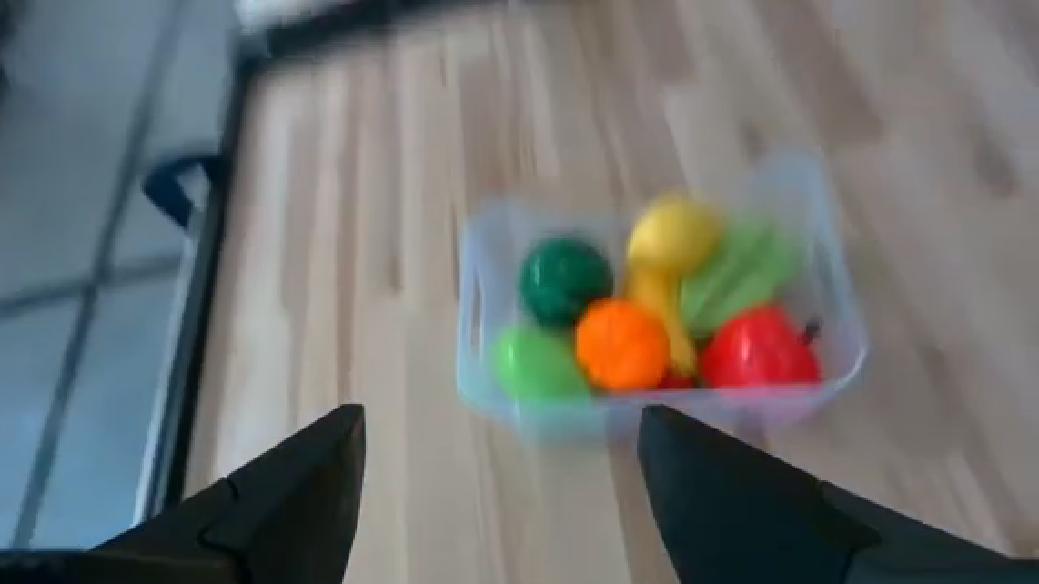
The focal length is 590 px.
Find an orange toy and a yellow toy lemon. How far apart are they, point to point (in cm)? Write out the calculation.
Orange toy: pixel (621, 337), depth ≈ 32.3 cm
Yellow toy lemon: pixel (677, 233), depth ≈ 32.9 cm
Difference across the image ≈ 6.7 cm
Depth difference = 32.9 - 32.3 = 0.6 cm
Total distance = √(difference across the image² + depth difference²) = √(6.7² + 0.6²) = 6.7 cm
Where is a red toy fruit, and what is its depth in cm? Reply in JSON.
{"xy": [757, 355], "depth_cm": 30.3}
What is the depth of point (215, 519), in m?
0.06
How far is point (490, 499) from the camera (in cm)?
37.2
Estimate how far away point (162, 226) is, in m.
2.00
